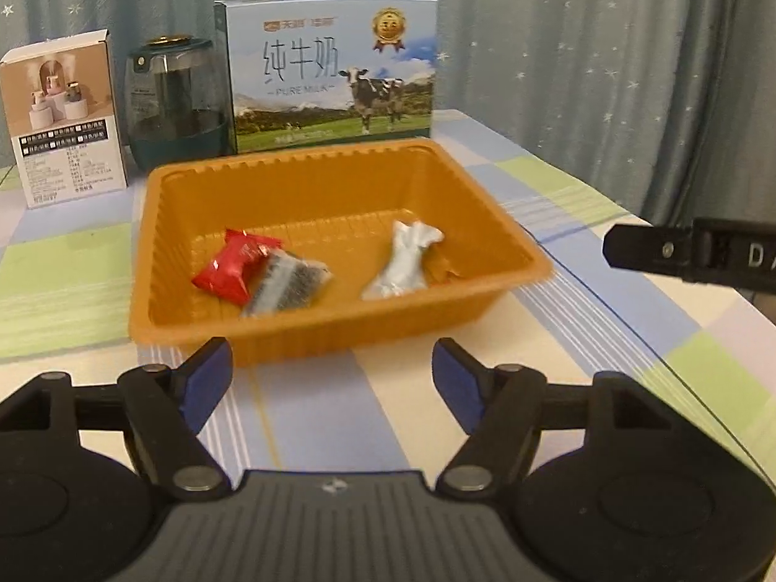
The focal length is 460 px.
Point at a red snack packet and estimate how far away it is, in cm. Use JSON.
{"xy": [244, 253], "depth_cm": 35.2}
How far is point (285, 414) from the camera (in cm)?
26.8
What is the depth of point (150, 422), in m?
0.074
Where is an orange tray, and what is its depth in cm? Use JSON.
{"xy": [333, 203], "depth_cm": 44.1}
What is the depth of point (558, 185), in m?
0.528
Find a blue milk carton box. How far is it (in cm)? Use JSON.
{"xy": [316, 69], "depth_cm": 53.7}
